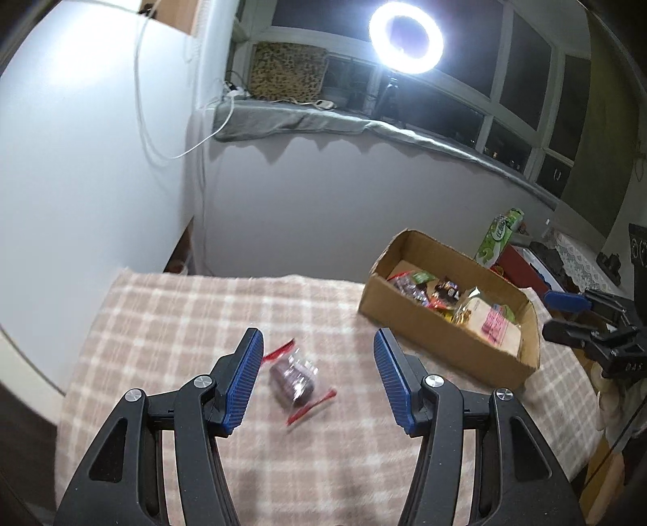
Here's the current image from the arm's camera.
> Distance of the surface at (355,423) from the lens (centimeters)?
20.1 centimeters
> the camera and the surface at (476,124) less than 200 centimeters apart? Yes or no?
yes
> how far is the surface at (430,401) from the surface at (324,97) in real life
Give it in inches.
50.5 inches
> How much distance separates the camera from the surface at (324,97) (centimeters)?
100.3 centimeters
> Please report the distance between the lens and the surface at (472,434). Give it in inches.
7.5 inches
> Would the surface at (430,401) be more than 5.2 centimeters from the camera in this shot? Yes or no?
yes
